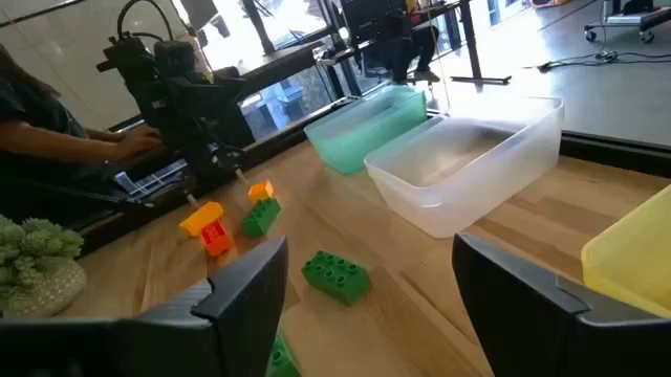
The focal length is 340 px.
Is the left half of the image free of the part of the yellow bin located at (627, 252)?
Yes

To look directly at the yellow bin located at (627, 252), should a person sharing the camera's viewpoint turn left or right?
Right

